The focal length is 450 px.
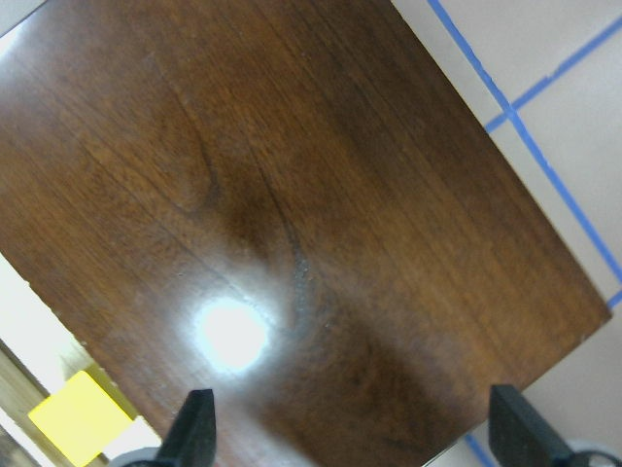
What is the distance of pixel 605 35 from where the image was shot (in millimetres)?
477

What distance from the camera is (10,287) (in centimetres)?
43.7

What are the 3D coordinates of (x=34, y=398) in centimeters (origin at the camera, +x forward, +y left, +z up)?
(44.4, 27.9, -16.4)

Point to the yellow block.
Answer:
[81,417]

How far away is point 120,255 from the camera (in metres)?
0.274

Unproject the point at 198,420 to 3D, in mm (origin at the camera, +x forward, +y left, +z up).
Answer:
(127, 33, -53)

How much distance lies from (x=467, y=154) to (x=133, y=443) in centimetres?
40.7

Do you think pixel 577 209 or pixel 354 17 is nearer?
pixel 354 17

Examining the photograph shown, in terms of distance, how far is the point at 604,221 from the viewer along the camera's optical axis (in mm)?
495

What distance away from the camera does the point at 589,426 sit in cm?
51.1

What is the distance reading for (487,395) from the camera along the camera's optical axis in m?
0.302

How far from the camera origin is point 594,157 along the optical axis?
0.487 metres

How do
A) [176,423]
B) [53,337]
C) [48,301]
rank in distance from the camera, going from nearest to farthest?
[176,423]
[48,301]
[53,337]

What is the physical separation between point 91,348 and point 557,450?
25.5cm

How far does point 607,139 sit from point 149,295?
0.490 m

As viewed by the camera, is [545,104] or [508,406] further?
[545,104]

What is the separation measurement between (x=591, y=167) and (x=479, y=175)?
26.4 cm

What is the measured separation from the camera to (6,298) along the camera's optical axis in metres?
0.438
